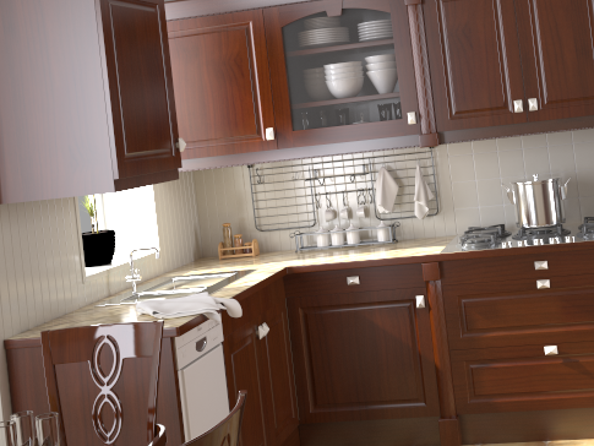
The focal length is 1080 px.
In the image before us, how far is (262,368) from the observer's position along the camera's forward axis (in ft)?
14.4

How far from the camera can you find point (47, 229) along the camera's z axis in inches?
158

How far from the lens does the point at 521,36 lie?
4456mm

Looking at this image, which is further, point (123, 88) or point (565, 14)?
point (565, 14)

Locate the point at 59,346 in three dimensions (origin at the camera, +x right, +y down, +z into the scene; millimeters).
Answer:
(-622, 318, 2956)

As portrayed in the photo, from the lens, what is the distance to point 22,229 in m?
3.85

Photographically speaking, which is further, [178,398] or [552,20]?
[552,20]

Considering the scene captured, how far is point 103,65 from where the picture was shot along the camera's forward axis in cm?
353

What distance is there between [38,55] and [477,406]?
7.51 ft

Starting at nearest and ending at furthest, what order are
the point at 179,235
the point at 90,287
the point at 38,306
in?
the point at 38,306 → the point at 90,287 → the point at 179,235

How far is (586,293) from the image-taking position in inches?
173

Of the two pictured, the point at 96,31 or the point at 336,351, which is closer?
the point at 96,31

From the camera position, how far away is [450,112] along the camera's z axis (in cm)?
458

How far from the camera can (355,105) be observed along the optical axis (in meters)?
4.69

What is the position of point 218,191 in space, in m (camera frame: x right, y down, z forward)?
(-0.38, -0.16, 5.39)

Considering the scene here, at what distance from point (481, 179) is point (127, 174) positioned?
200 centimetres

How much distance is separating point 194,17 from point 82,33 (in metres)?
1.38

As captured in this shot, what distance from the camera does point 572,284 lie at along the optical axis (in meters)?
4.41

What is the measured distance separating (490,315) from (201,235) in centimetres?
161

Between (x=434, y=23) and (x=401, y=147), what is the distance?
21.8 inches

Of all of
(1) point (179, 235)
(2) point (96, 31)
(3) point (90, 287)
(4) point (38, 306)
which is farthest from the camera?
(1) point (179, 235)

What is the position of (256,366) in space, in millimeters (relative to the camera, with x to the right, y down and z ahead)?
(-154, 554, 4329)

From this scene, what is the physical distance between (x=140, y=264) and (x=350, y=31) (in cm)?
135
